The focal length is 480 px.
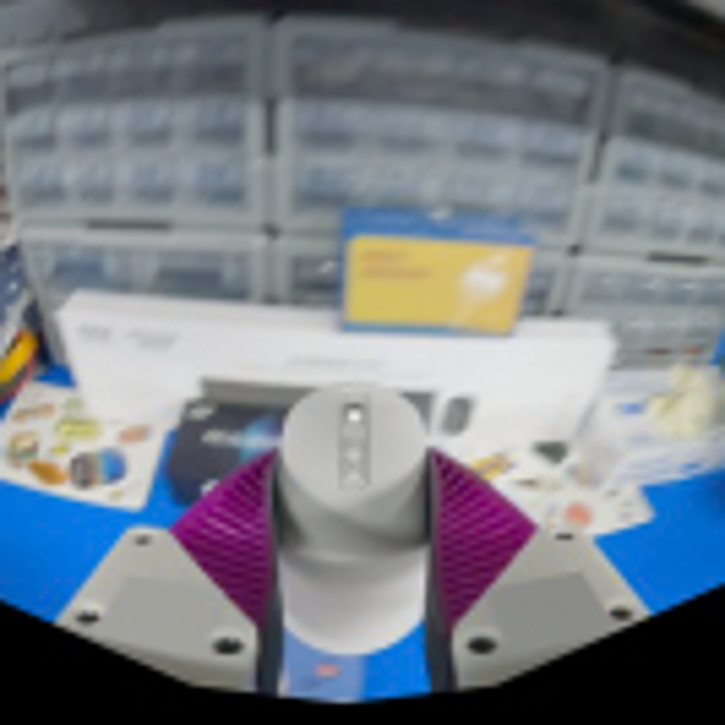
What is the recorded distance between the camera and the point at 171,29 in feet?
0.92

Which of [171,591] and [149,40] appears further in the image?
[149,40]

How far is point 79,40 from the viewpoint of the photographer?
277 mm

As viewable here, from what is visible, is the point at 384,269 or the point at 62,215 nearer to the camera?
the point at 384,269

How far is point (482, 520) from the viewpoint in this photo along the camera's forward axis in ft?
0.38

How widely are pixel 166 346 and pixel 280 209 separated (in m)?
0.16

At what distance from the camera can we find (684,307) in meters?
0.47

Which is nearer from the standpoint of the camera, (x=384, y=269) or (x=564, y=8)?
(x=384, y=269)

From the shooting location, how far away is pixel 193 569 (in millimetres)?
92

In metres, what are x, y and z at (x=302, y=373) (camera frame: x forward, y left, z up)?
(0.419, 0.052, -0.010)

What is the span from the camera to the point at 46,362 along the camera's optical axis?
20.45 inches

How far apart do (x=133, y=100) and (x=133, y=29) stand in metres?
0.06

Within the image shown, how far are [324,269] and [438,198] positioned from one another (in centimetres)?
12.1

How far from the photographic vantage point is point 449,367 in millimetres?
417

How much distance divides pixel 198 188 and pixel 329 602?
1.147 ft

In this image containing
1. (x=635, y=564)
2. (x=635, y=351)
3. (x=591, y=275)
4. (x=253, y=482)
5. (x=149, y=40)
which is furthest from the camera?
(x=635, y=351)

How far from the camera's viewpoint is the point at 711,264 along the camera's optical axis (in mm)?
433

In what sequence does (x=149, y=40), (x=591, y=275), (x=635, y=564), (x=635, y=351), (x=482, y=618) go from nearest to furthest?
(x=482, y=618) < (x=149, y=40) < (x=635, y=564) < (x=591, y=275) < (x=635, y=351)

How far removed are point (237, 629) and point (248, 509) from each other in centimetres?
4.8

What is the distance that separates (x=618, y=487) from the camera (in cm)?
43.5

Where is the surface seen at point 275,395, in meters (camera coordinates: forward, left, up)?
(0.434, 0.079, -0.031)

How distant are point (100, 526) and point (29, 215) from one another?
12.42 inches

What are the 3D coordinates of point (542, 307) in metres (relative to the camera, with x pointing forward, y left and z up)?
(0.453, -0.180, 0.049)
